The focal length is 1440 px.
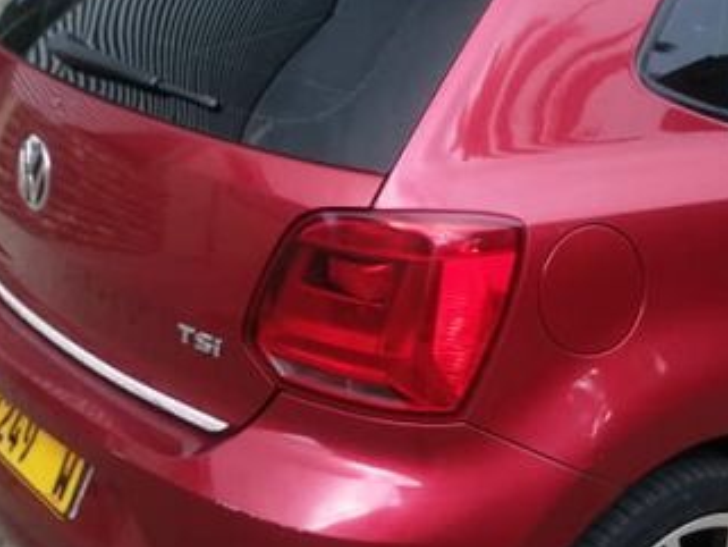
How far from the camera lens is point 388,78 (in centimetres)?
207

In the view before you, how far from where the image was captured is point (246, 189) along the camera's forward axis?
208 cm

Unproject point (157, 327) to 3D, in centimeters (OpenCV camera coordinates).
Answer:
(-31, 8, 221)

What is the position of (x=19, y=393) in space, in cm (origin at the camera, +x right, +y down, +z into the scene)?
(-57, 20, 244)

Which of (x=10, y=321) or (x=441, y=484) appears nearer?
(x=441, y=484)

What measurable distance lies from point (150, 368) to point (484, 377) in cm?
55

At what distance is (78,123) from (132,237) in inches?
9.8

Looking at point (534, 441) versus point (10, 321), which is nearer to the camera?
point (534, 441)

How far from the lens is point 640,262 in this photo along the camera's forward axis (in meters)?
2.10

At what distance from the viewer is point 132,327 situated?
2.25 metres

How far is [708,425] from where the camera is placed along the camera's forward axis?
222 cm

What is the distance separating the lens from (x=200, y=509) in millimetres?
2084

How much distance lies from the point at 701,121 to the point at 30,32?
1202 millimetres

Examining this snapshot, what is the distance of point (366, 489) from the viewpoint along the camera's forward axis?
2004 millimetres

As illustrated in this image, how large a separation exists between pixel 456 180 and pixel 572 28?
32 centimetres

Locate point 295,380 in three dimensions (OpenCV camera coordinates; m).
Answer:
(-0.10, 0.15, 2.06)

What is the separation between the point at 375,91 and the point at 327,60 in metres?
0.11

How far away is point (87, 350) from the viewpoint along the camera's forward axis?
236cm

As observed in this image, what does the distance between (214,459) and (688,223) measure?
0.79 metres

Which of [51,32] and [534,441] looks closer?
[534,441]

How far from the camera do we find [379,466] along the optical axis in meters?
2.02
